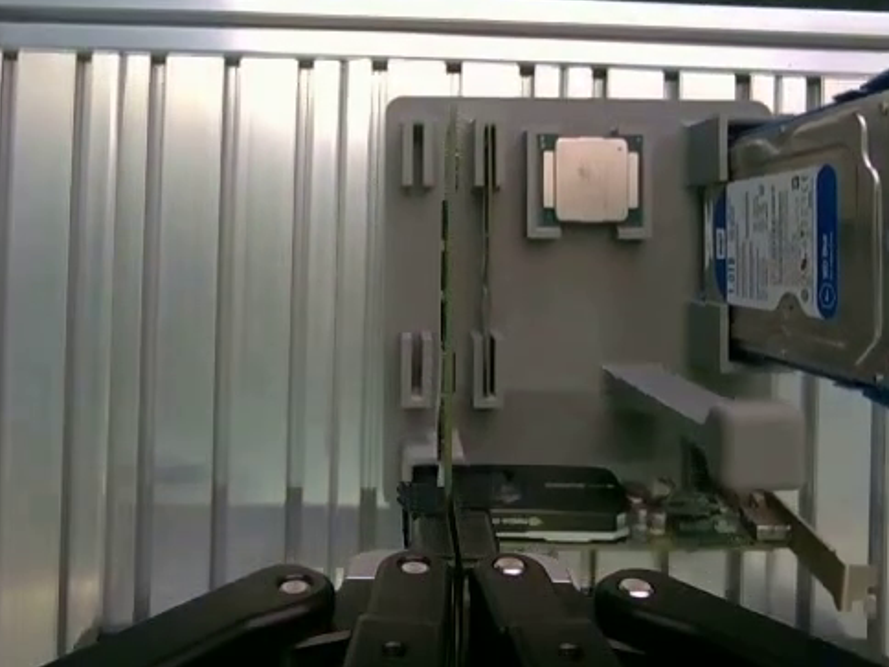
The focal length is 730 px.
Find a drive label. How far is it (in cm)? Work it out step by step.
Location: (776, 243)
Edges: (770, 174), (774, 307)
Apparent span = sqrt((774 - 770)**2 + (307 - 174)**2) = 133 px
Actual span ~ 5.7 cm
Distance = focal length * actual span / apparent span = 730 * 5.7 / 133 = 31.3 cm
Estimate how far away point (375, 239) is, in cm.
38.9
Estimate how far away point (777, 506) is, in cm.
31.4
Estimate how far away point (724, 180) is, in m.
0.348
